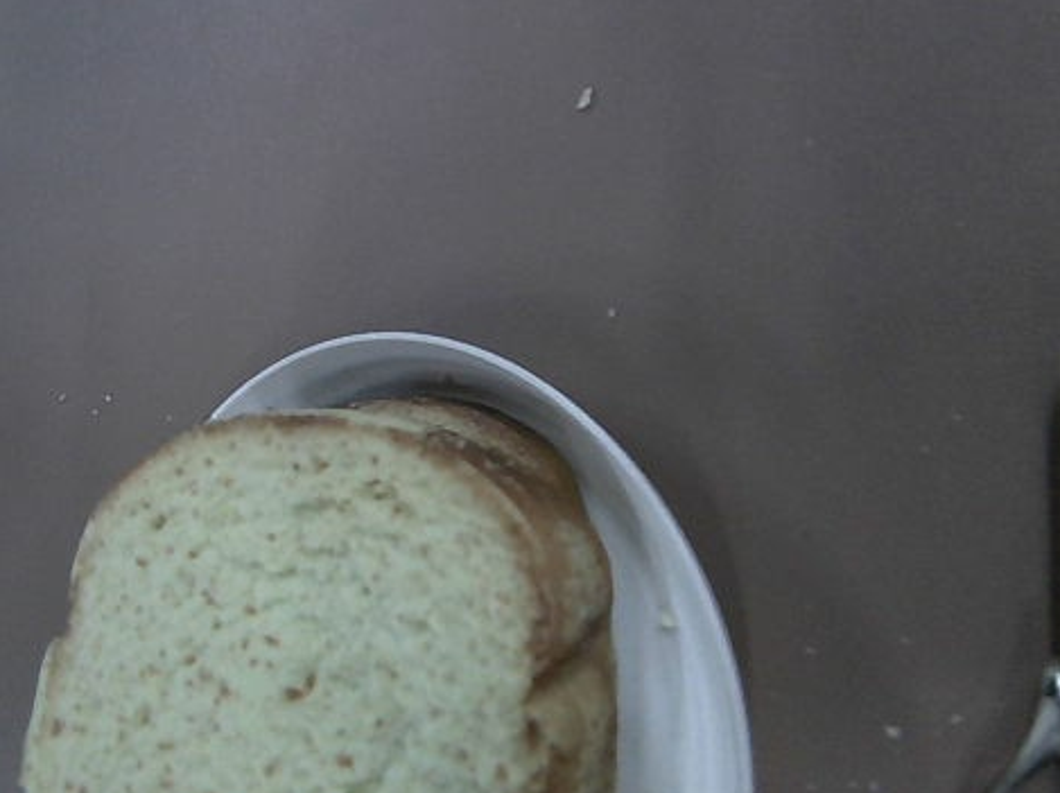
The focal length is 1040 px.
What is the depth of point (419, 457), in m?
0.164
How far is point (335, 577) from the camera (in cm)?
16.3
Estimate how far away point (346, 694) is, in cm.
15.6
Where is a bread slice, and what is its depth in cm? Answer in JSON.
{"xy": [328, 669], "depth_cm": 15.9}
